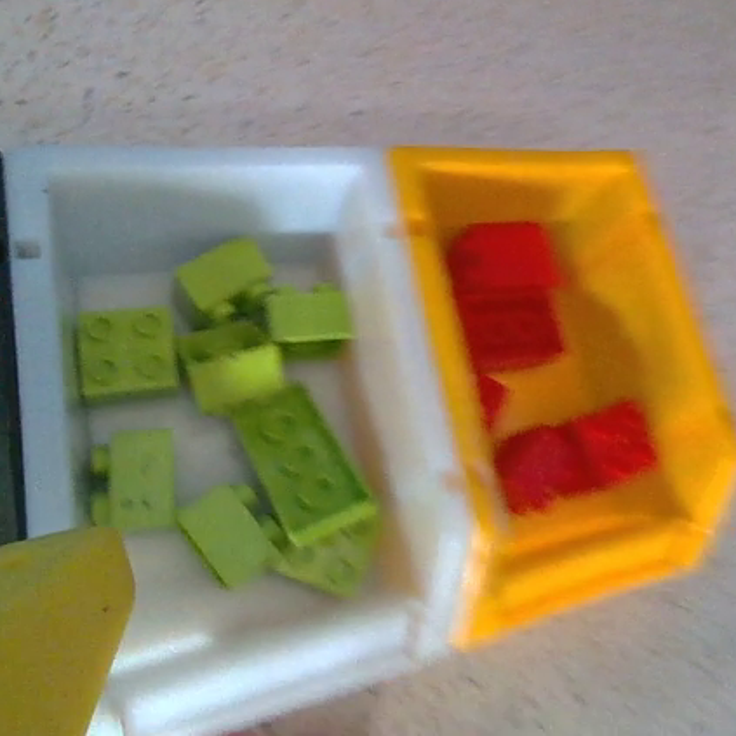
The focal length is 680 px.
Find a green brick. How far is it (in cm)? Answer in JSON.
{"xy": [221, 528], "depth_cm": 22.6}
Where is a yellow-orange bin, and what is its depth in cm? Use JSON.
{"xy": [635, 348], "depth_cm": 30.4}
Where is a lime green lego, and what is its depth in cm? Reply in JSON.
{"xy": [126, 345], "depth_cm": 24.7}
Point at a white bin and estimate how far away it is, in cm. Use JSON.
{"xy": [214, 658], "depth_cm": 20.5}
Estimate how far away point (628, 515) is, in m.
0.31
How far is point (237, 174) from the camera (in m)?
0.23
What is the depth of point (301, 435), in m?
0.26
